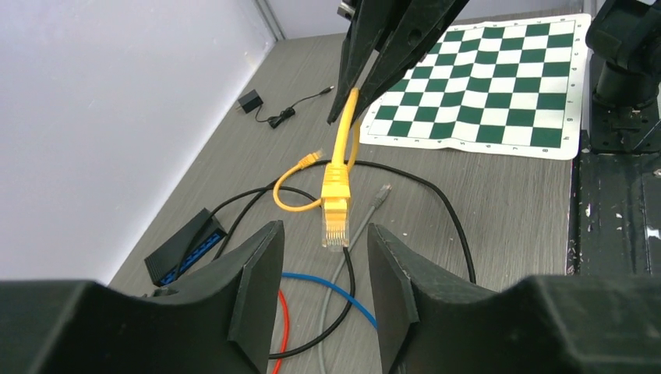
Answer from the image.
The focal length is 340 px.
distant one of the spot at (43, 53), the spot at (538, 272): spot at (43, 53)
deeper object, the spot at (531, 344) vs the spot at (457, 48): spot at (457, 48)
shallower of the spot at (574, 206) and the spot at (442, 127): spot at (574, 206)
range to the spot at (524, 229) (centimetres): 42
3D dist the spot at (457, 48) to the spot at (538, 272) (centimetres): 46
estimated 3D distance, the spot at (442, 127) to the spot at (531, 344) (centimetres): 56
